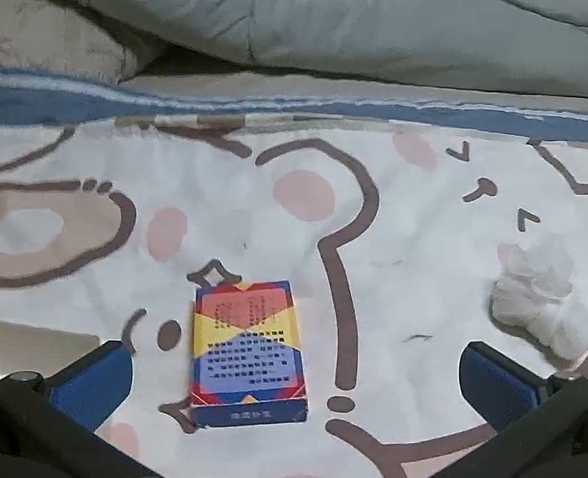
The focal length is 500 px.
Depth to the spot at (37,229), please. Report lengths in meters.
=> about 0.34 meters
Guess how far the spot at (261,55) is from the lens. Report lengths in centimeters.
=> about 56 centimeters
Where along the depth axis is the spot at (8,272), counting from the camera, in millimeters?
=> about 311 millimeters
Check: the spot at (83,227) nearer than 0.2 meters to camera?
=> no
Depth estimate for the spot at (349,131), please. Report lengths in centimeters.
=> about 40 centimeters
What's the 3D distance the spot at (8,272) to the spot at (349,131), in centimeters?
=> about 29 centimeters
